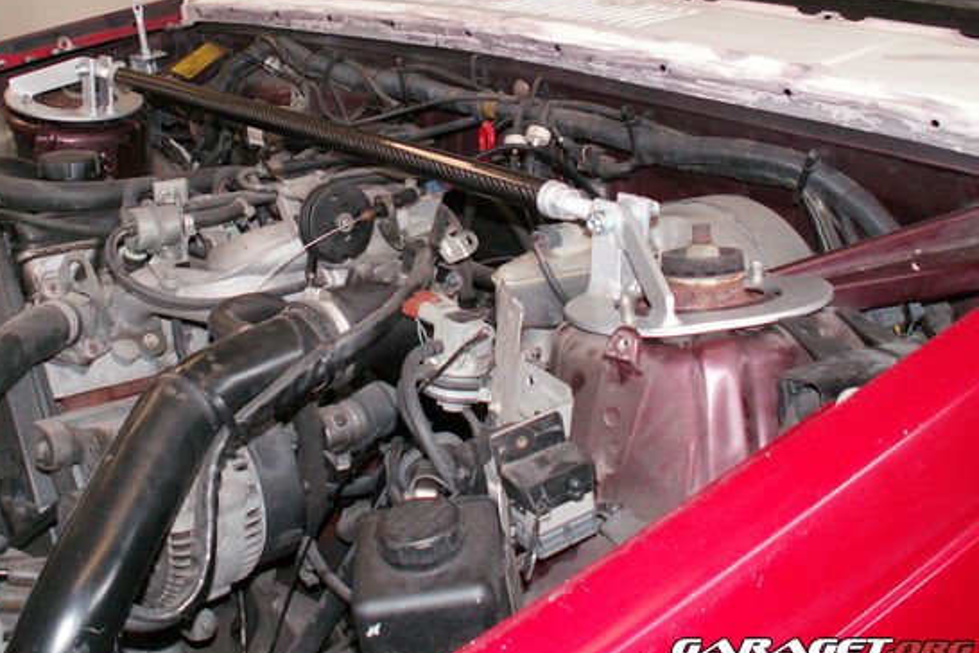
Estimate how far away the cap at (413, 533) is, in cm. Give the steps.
Endpoints: (375, 533), (462, 533)
Physical size ≈ 5.8 cm
Size in the image = 462 - 375 = 87 px
Focal length ≈ 1160 px
Depth = focal length * physical size / size in the image = 1160 * 5.8 / 87 = 77.3 cm
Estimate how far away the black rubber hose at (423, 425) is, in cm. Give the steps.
Endpoints: (429, 340), (451, 493)
Physical size ≈ 11.6 cm
Size in the image = sqrt((451 - 429)^2 + (493 - 340)^2) = 155 px
Depth = focal length * physical size / size in the image = 1160 * 11.6 / 155 = 86.8 cm
